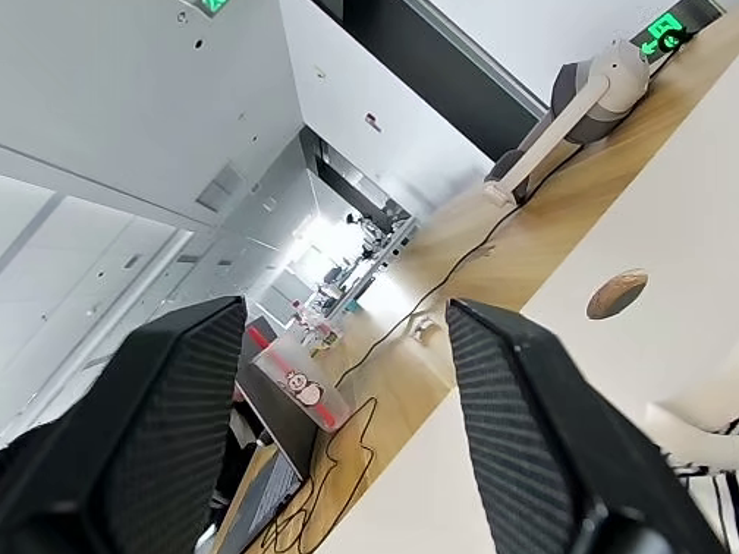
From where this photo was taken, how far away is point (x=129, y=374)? 6.4 cm
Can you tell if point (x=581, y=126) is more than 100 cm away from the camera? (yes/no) no
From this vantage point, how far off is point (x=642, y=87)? 60.8 cm
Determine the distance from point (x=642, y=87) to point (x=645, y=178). 25.6 cm
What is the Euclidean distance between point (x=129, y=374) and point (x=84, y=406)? 0.7 cm
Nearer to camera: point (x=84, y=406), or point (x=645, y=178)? point (x=84, y=406)
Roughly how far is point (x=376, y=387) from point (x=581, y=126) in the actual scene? 48.1 cm
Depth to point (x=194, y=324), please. 7.7 cm
